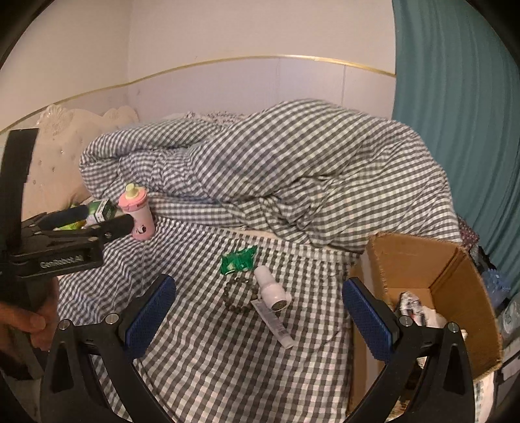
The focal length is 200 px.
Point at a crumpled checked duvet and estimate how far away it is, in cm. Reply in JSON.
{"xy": [276, 169], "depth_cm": 42.6}
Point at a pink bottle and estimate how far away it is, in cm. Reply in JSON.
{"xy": [138, 213], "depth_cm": 45.8}
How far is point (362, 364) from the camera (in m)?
0.187
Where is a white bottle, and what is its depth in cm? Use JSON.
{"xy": [271, 289], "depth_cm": 34.2}
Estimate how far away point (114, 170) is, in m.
0.563
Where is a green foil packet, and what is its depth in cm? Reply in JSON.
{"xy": [237, 260], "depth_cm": 41.3}
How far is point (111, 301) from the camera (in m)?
0.321
